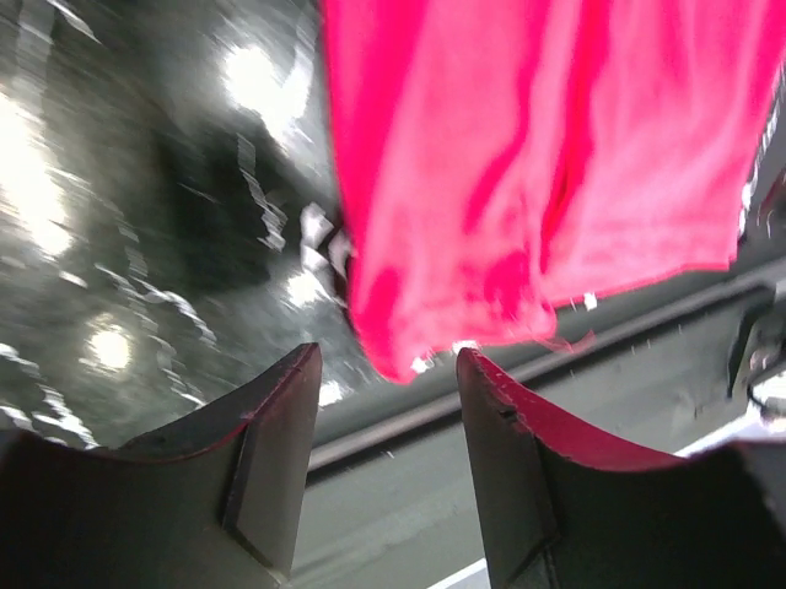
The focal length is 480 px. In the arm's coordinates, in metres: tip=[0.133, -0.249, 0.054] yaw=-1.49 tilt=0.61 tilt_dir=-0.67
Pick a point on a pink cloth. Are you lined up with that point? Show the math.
Pink cloth: at (538, 153)
Where the gripper would land if lowered vertically: (348, 313)
Gap right in the picture ≈ 0.081 m
Gap up in the picture ≈ 0.054 m
Picture right, in the arm's axes = (cos(yaw), sin(yaw)) = (cos(-1.49), sin(-1.49)) = (0.081, -0.997)
Picture up, in the arm's axes = (-sin(yaw), cos(yaw)) = (0.997, 0.081)
Move = gap right × picture right + gap up × picture up = 0.081 × (0.081, -0.997) + 0.054 × (0.997, 0.081) = (0.060, -0.076) m
Goal = tip + move = (0.133, -0.249) + (0.060, -0.076) = (0.193, -0.325) m
Length of the move = √(0.060² + (-0.076)²) = 0.097 m
Lined up (within 0.02 m)? 0.097 ≥ 0.02, so no
